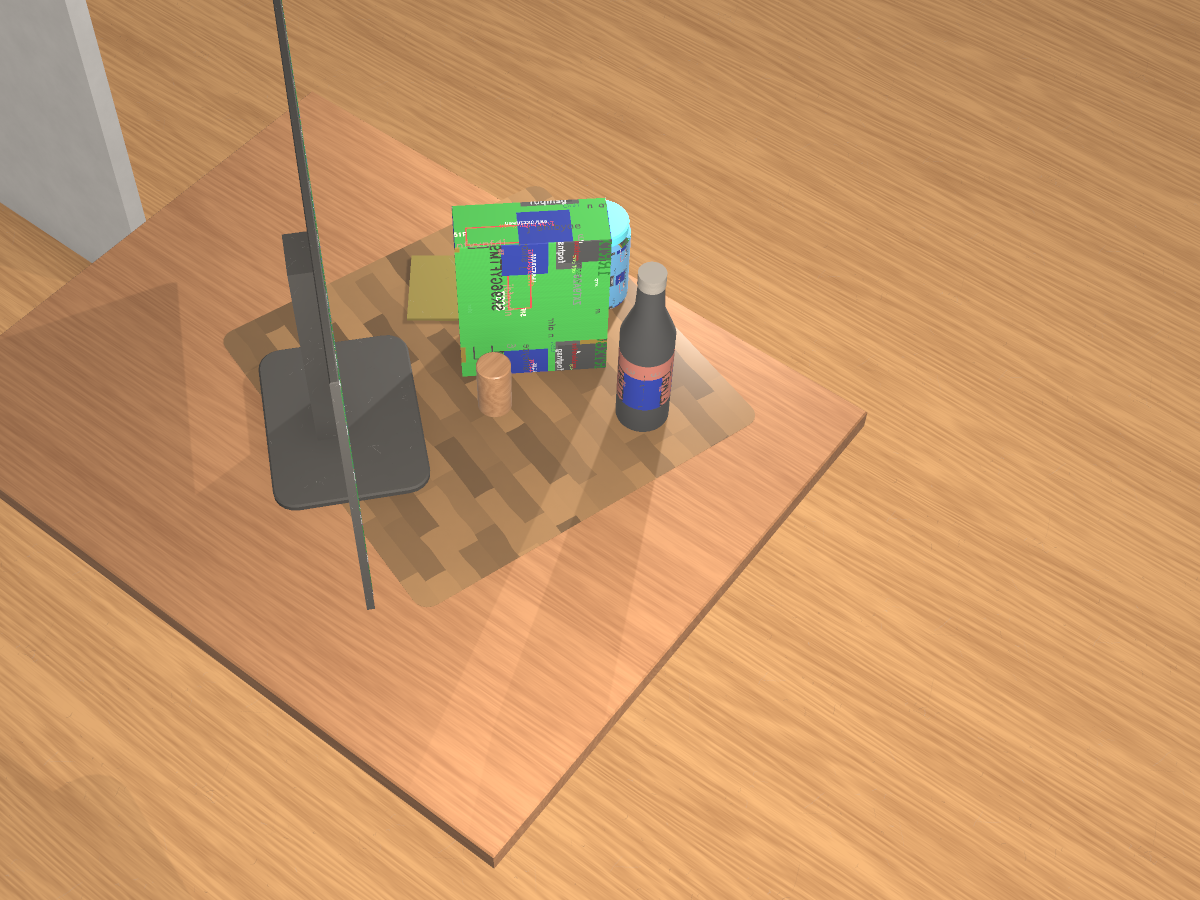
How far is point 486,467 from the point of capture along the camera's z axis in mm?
1850

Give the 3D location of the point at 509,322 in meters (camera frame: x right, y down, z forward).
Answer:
(-0.099, -0.140, 1.854)

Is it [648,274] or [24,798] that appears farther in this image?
[24,798]

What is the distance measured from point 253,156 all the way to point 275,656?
28.27 inches

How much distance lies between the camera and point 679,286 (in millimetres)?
3048

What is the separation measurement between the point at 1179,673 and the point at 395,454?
1396 mm

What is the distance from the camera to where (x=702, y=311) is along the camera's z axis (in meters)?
3.015

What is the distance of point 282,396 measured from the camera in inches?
74.29

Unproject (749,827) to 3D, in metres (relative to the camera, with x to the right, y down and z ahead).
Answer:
(0.216, 0.545, 2.442)

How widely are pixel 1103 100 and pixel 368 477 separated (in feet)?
6.940

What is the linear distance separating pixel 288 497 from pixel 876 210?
1.685 m

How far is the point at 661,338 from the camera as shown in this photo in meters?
1.766

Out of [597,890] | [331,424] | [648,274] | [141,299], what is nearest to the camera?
[648,274]

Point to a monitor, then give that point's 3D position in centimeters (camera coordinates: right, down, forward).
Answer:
(364, 382), at (-26.5, -7.6, 190.2)

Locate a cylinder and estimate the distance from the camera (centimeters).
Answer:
(494, 384), 184.1 centimeters

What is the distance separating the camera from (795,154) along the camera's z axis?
325.4cm

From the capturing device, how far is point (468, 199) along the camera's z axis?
2087mm

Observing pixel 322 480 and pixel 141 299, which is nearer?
pixel 322 480

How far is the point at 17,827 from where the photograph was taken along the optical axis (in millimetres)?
2412
